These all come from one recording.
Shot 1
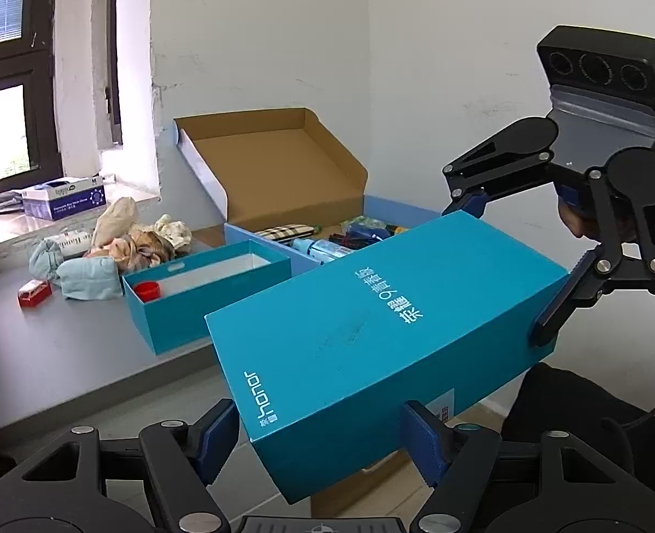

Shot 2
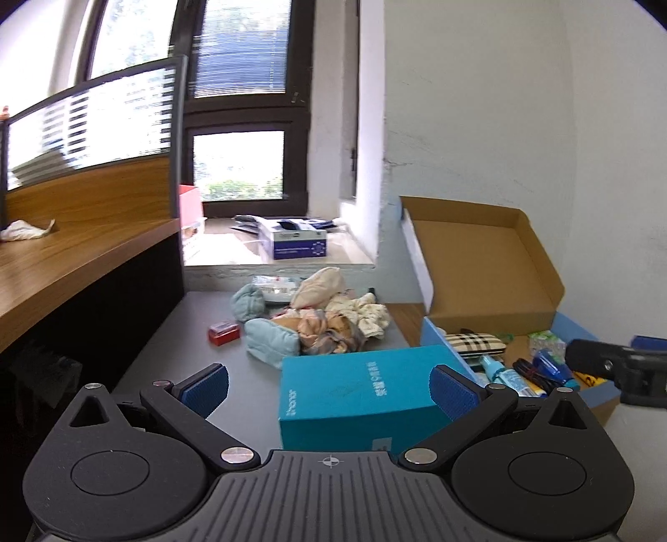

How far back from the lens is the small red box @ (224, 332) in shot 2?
approx. 17.4 inches

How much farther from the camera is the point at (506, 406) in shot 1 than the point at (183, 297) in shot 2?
13.8 inches

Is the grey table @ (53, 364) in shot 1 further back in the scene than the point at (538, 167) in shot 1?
yes

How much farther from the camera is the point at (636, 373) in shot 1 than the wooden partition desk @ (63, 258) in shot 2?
14.4 inches

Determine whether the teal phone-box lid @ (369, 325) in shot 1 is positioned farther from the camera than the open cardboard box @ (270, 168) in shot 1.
no

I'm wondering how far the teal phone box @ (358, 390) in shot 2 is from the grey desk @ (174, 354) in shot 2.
approx. 11.5 inches

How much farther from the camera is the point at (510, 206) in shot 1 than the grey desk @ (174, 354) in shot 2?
16.9 inches

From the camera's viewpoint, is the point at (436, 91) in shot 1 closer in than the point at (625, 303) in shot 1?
no

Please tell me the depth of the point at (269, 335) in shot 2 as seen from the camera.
approx. 15.4 inches

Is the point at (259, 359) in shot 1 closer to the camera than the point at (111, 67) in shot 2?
yes

